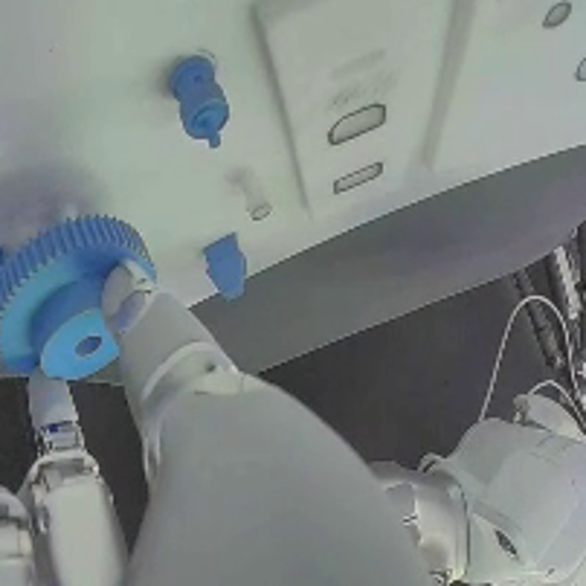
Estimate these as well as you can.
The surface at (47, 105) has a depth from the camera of 10cm.
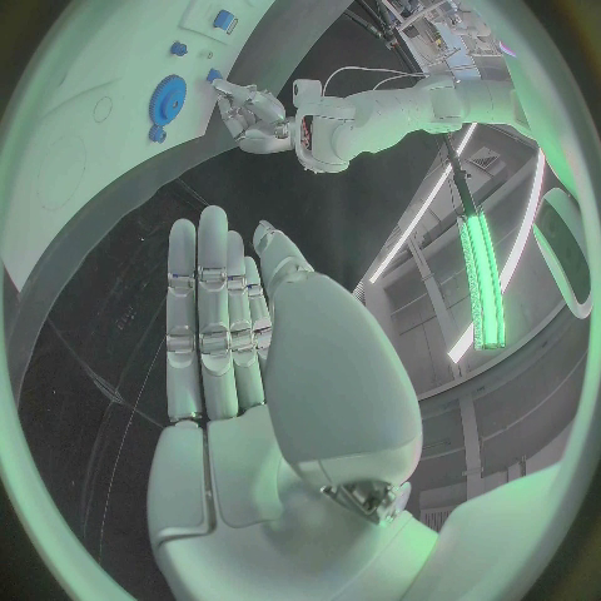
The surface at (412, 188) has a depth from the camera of 106cm.
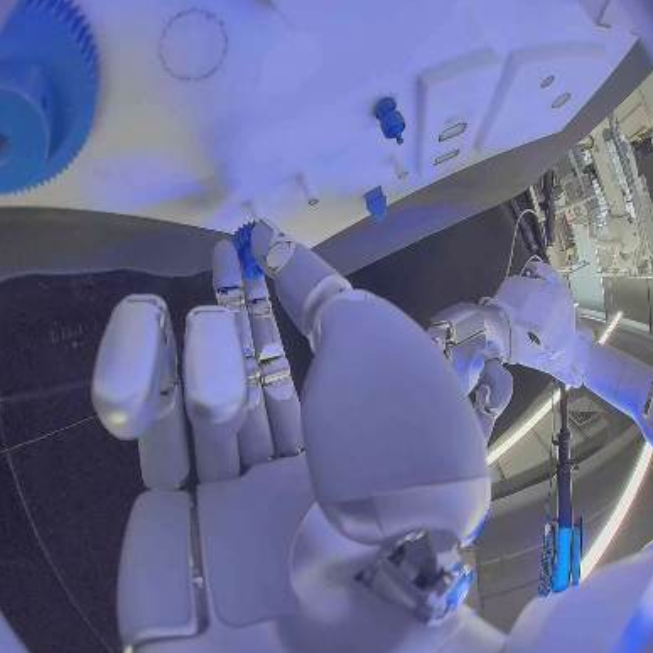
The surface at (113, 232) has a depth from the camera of 10cm.
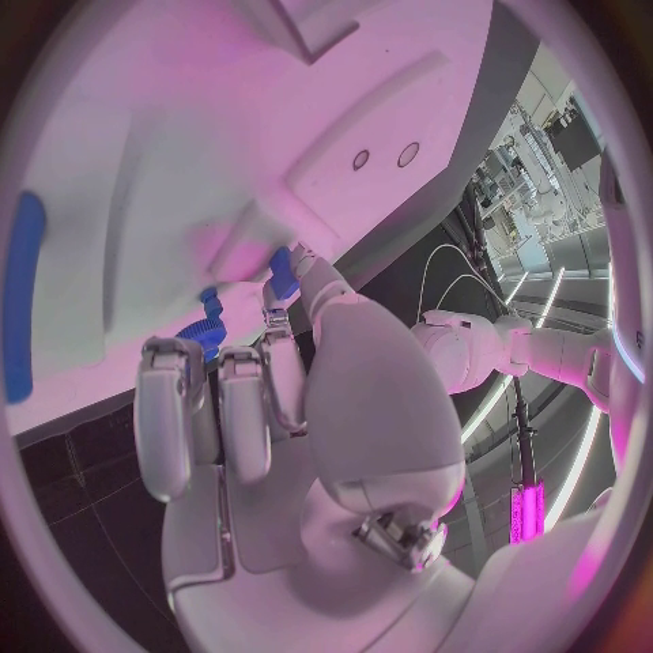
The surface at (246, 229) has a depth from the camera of 9cm.
